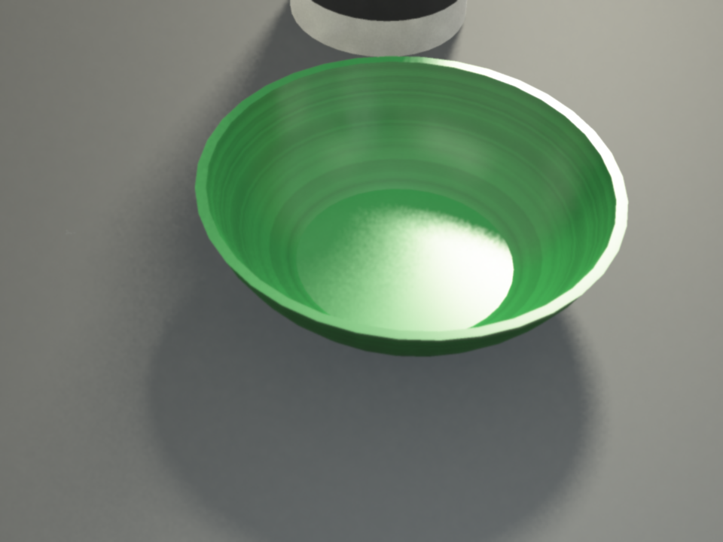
Q: Is the gap between the camera and the spot at (410,365) smaller than 0.6 m?
A: yep
Q: distance from the bowl at pixel (410,203) to the spot at (543,51)? Reply in plain English.
A: The 3D distance between the bowl at pixel (410,203) and the spot at (543,51) comes to 0.103 m.
Q: What distance is the bowl at pixel (410,203) from the camera at? Reply in plain English.
A: The camera sees the bowl at pixel (410,203) at a depth of 0.425 m.
Q: What's the extra depth of the spot at (543,51) beyond the spot at (440,255)? Reply in plain English.
A: From the viewpoint, the spot at (543,51) is farther than the spot at (440,255) by approximately 0.085 m.
Q: the depth at the spot at (166,281)? Reply in plain English.
A: The camera's distance to the spot at (166,281) comes out to 0.401 m.
